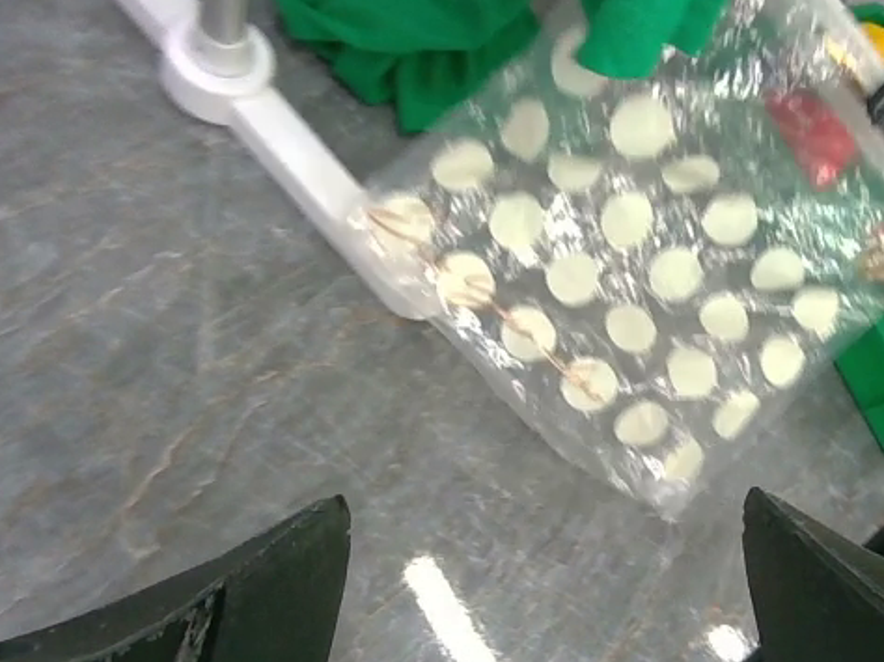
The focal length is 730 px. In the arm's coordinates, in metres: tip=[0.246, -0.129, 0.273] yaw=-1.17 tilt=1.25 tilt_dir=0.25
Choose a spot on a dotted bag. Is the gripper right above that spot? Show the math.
Dotted bag: at (653, 286)
Going straight down, the gripper lands at: (341, 613)
Gap right in the image ~ 0.130 m
Gap up in the image ~ 0.163 m
Image right, in the arm's axes = (cos(yaw), sin(yaw)) = (cos(-1.17), sin(-1.17)) = (0.390, -0.921)
Image up, in the arm's axes = (-sin(yaw), cos(yaw)) = (0.921, 0.390)
Move = gap right * image right + gap up * image up = 0.130 * (0.390, -0.921) + 0.163 * (0.921, 0.390) = (0.201, -0.056) m
New position = tip + move = (0.246, -0.129) + (0.201, -0.056) = (0.447, -0.185) m
Length of the move = sqrt(0.201**2 + (-0.056)**2) = 0.209 m
Lined up (within 0.02 m)? 0.209 >= 0.02, so no
